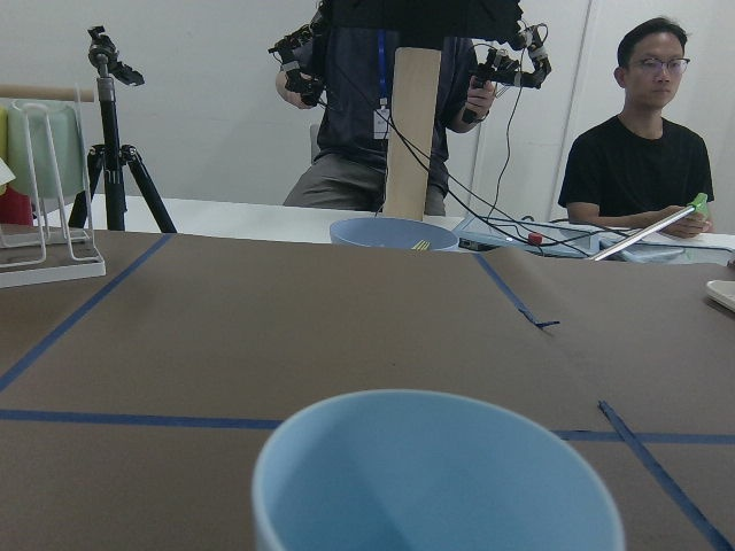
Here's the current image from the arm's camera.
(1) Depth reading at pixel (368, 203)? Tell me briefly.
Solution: 1.52 m, roughly.
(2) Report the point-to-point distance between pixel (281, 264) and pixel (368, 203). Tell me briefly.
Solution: Estimated: 0.94 m.
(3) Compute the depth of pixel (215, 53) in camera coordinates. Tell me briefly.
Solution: About 2.31 m from the camera.
